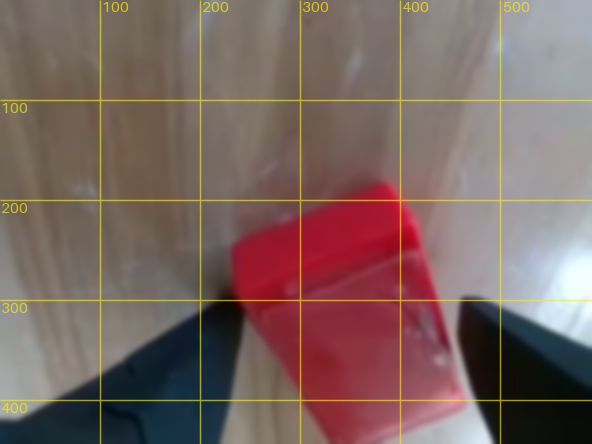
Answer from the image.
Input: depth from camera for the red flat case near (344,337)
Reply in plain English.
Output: Around 3.6 inches.
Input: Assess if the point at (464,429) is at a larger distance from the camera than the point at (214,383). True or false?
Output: true
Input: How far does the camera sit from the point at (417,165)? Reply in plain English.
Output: Roughly 3.6 inches from the viewpoint.
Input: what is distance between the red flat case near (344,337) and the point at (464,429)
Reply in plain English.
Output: Roughly 3.3 inches in a straight line.
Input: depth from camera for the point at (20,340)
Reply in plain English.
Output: The depth is 4.0 inches.
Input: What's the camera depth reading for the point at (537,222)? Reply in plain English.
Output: 4.0 inches from the camera.
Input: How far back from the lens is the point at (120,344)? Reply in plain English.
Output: It's about 4.2 inches away.
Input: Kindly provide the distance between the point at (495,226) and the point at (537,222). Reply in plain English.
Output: My estimate is 0.4 inches.
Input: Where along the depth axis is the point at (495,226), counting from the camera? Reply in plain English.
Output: It's 4.0 inches away.
